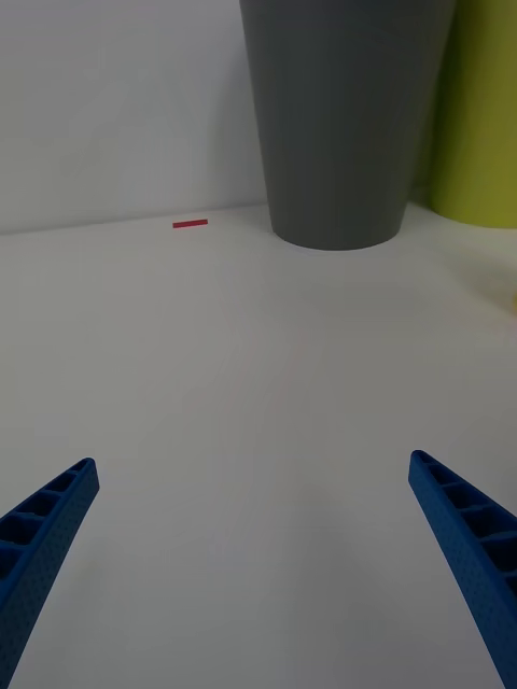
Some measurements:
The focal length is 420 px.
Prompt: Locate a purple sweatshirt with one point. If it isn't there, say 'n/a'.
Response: n/a

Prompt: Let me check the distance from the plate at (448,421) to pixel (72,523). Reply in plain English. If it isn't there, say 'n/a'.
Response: n/a

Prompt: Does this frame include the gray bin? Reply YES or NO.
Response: YES.

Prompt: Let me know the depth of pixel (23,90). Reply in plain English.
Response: The distance from the camera to pixel (23,90) is 47.0cm.

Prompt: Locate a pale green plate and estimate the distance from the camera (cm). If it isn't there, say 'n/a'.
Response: n/a

